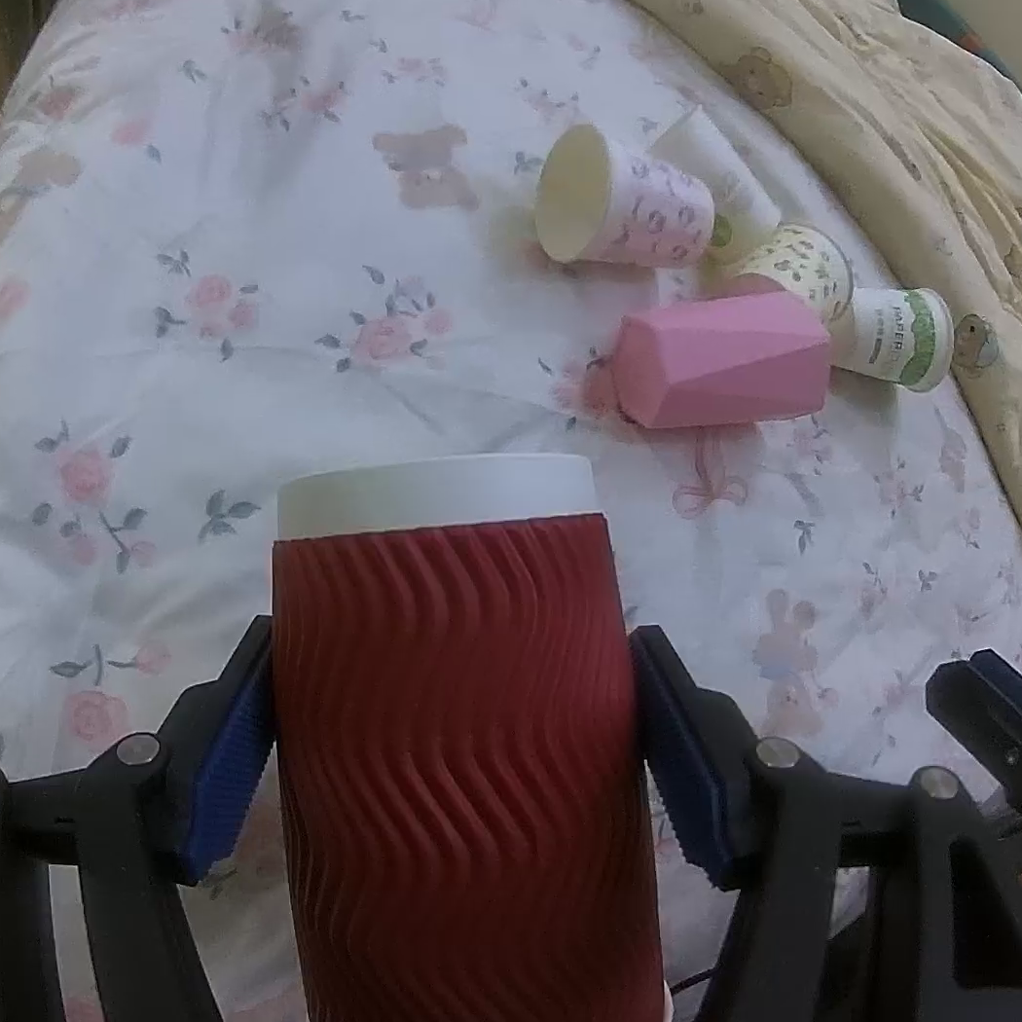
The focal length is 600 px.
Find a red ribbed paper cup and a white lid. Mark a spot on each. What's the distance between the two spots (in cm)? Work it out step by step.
Red ribbed paper cup: pixel (460, 766), depth ≈ 8.0 cm
White lid: pixel (492, 485), depth ≈ 9.2 cm
Offset in the image plane ≈ 4.1 cm
Depth offset = 9.2 - 8.0 = 1.2 cm
Straight-line distance = sqrt(offset in the image plane^2 + depth offset^2) = sqrt(4.1^2 + 1.2^2) = 4.3 cm
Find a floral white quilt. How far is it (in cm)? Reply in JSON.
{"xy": [249, 252], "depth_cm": 22.8}
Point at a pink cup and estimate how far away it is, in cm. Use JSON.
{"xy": [611, 203], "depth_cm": 23.2}
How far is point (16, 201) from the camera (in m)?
0.182
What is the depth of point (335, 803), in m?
0.083
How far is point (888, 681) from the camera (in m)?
0.270
